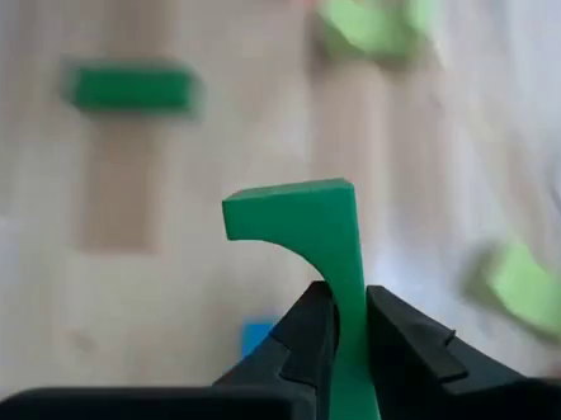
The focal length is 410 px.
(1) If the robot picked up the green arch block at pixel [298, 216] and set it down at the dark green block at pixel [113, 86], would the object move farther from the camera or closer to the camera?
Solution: Farther.
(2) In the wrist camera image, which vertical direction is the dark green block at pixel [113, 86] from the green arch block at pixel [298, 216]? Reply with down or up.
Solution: Up.
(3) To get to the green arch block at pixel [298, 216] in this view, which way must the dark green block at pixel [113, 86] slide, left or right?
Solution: Right.
